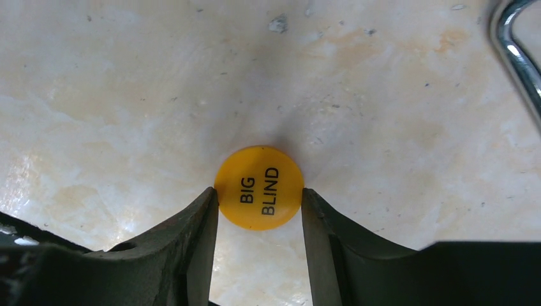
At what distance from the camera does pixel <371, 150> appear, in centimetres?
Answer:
15.2 cm
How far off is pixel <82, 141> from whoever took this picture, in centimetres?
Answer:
13.9 cm
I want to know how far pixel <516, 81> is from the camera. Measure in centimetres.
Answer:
14.1 cm
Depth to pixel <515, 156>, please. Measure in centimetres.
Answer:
16.0 cm
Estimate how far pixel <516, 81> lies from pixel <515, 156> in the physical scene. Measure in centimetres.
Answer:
4.6 cm
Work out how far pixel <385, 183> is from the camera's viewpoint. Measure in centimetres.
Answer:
16.0 cm
